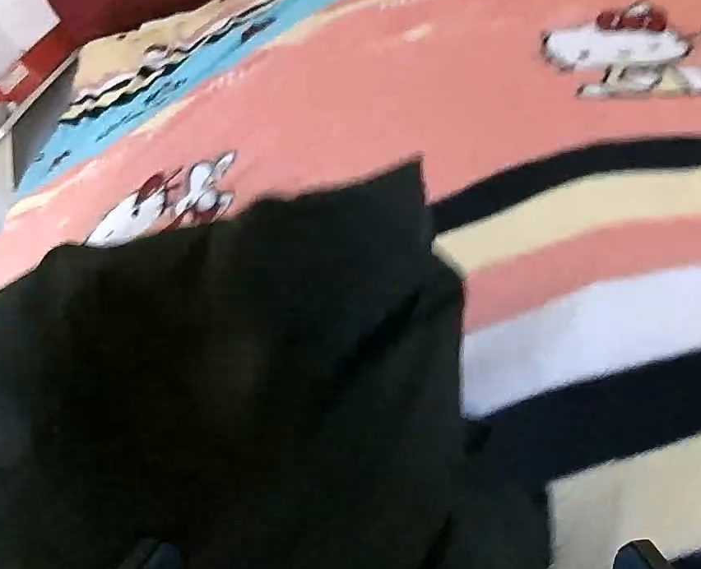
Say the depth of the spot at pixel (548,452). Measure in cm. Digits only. 19.4
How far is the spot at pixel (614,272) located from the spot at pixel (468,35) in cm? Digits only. 38.0
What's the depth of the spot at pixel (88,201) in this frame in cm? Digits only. 68.4
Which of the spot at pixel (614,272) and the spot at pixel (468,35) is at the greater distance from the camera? spot at pixel (468,35)
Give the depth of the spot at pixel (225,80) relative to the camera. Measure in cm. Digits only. 72.0
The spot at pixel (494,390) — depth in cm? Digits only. 22.7
